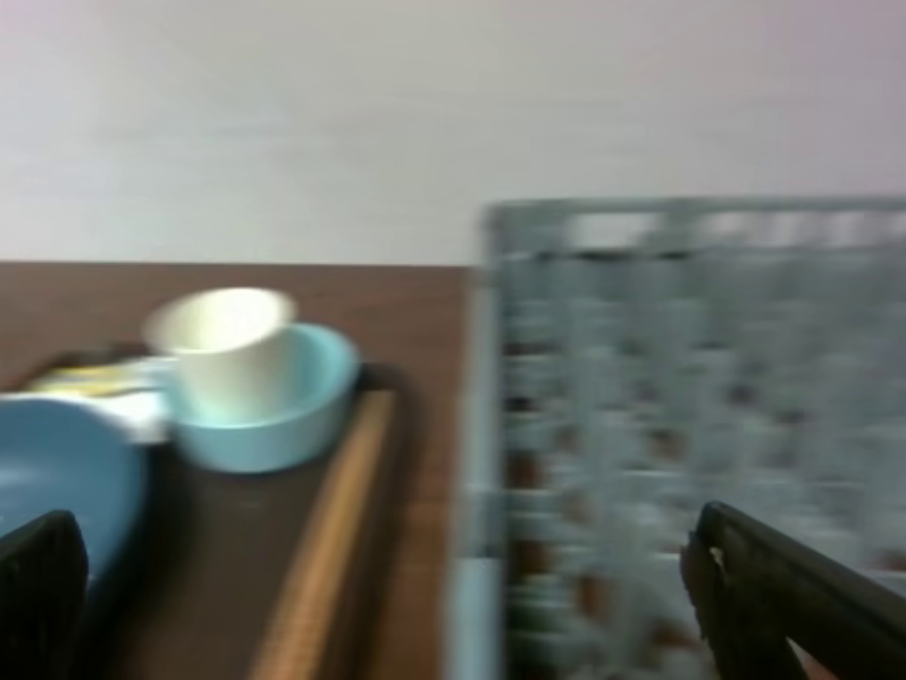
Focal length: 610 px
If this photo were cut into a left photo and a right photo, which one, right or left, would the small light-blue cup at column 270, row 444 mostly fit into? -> left
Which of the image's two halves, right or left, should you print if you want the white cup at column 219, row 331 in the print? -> left
